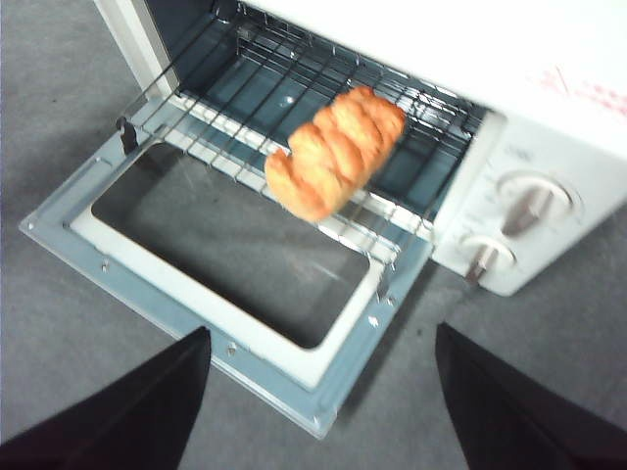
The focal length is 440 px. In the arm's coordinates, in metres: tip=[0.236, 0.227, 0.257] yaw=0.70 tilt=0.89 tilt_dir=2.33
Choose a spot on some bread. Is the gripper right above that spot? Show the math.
Bread: at (347, 142)
Spot straight below the gripper: (343, 429)
Gap right in the image ≈ 0.008 m
Gap up in the image ≈ 0.160 m
Image right, in the arm's axes = (cos(yaw), sin(yaw)) = (cos(0.70), sin(0.70)) = (0.765, 0.644)
Image up, in the arm's axes = (-sin(yaw), cos(yaw)) = (-0.644, 0.765)
Move = gap right * image right + gap up * image up = 0.008 * (0.765, 0.644) + 0.160 * (-0.644, 0.765) = (-0.097, 0.128) m
New position = tip + move = (0.236, 0.227) + (-0.097, 0.128) = (0.139, 0.355) m
Length of the move = sqrt((-0.097)^2 + 0.128^2) = 0.161 m
Lined up (within 0.02 m)? 0.161 >= 0.02, so no
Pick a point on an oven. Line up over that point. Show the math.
Oven: at (486, 190)
Spot straight below the gripper: (343, 429)
Gap right in the image ≈ 0.085 m
Gap up in the image ≈ 0.109 m
Image right, in the arm's axes = (cos(yaw), sin(yaw)) = (cos(0.70), sin(0.70)) = (0.765, 0.644)
Image up, in the arm's axes = (-sin(yaw), cos(yaw)) = (-0.644, 0.765)
Move = gap right * image right + gap up * image up = 0.085 * (0.765, 0.644) + 0.109 * (-0.644, 0.765) = (-0.005, 0.138) m
New position = tip + move = (0.236, 0.227) + (-0.005, 0.138) = (0.231, 0.365) m
Length of the move = sqrt((-0.005)^2 + 0.138^2) = 0.138 m
Lined up before the move (within 0.02 m)? 0.138 >= 0.02, so no
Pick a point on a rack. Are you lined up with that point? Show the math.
Rack: at (266, 73)
Spot straight below the gripper: (343, 429)
Gap right in the image ≈ -0.070 m
Gap up in the image ≈ 0.325 m
Image right, in the arm's axes = (cos(yaw), sin(yaw)) = (cos(0.70), sin(0.70)) = (0.765, 0.644)
Image up, in the arm's axes = (-sin(yaw), cos(yaw)) = (-0.644, 0.765)
Move = gap right * image right + gap up * image up = -0.070 * (0.765, 0.644) + 0.325 * (-0.644, 0.765) = (-0.263, 0.204) m
New position = tip + move = (0.236, 0.227) + (-0.263, 0.204) = (-0.027, 0.431) m
Length of the move = sqrt((-0.263)^2 + 0.204^2) = 0.333 m
Lined up (within 0.02 m)? 0.333 >= 0.02, so no
